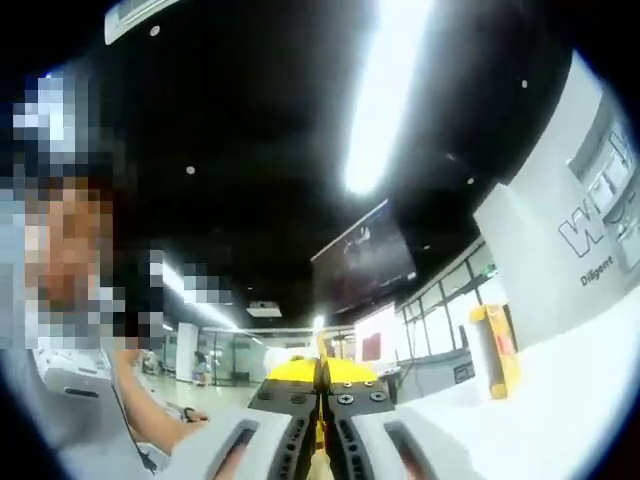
The distance from the camera to pixel 405,420 is 0.05 metres.
The estimated distance from pixel 335,150 to pixel 299,211 is 0.94 metres.
Looking through the camera, pixel 335,150 is about 1.94 metres away.
The camera is separated from pixel 234,152 by 1.82 metres.
The distance between the lens and pixel 432,298 is 4.54 metres.
The depth of pixel 299,211 is 2.62 metres.
The z-distance from the camera to pixel 271,137 is 1.75 metres.
